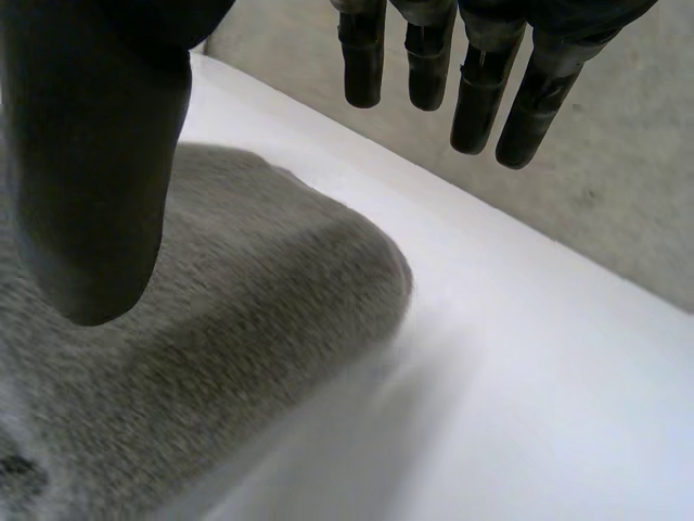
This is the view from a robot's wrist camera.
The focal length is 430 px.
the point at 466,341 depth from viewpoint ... 35.5 cm
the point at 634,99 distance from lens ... 52.2 cm
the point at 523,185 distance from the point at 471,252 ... 19.4 cm
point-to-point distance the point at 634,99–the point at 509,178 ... 17.6 cm
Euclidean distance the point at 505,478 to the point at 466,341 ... 11.8 cm
